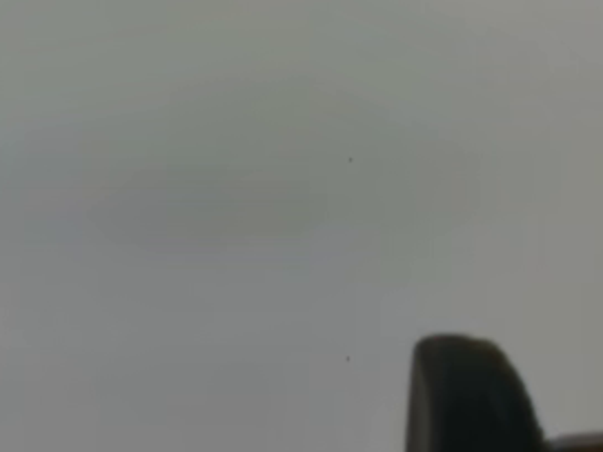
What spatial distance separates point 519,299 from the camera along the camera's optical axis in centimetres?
49.1

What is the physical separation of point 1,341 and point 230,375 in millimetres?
81

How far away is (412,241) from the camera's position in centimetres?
49.6

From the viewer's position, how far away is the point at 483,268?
49.4cm

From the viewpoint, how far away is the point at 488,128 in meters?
0.51

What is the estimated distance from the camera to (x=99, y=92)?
511 mm

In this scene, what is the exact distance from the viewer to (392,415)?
475 millimetres

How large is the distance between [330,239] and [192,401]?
0.08m

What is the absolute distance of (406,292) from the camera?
490 millimetres

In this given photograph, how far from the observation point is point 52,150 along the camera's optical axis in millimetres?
502

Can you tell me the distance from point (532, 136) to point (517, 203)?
28 mm

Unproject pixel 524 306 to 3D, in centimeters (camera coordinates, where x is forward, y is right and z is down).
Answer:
(49.0, 7.7, 2.8)

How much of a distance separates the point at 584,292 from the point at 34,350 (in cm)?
19.4

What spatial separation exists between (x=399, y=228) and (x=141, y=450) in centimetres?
12.1

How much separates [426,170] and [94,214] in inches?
4.83

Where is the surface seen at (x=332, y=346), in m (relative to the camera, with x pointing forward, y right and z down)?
(0.481, 0.011, 0.042)

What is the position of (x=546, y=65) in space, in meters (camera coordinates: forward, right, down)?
(0.524, 0.092, -0.061)

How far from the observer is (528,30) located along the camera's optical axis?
20.84 inches
